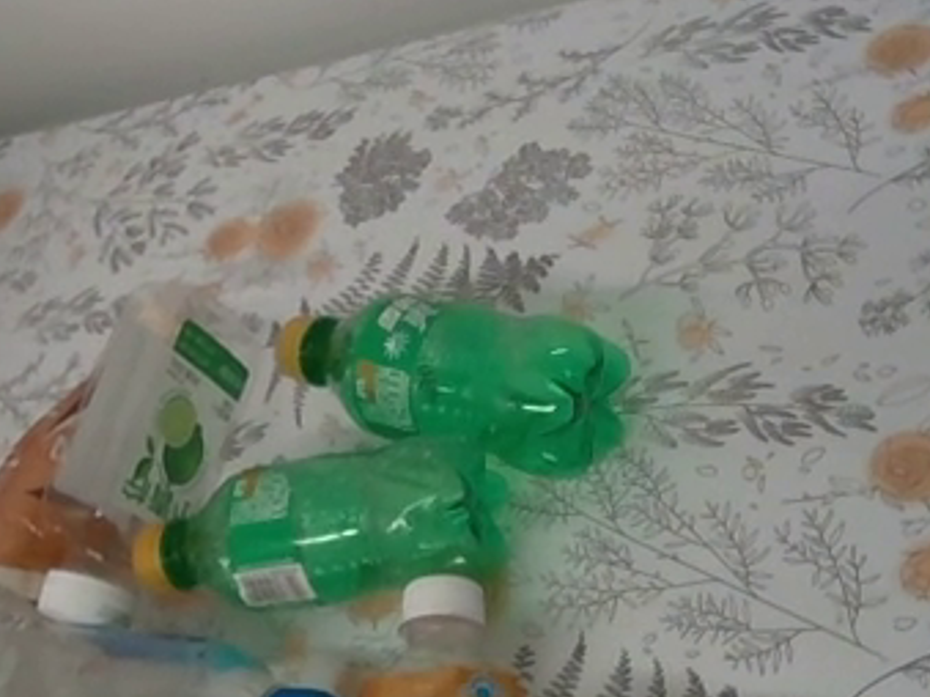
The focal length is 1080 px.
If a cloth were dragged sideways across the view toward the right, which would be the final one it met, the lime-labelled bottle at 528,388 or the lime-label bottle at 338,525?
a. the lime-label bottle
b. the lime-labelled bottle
b
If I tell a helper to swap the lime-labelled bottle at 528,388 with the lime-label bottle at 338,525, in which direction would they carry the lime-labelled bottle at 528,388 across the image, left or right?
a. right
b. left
b
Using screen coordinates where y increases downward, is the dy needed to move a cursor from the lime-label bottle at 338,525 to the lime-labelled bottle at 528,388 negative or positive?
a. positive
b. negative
b
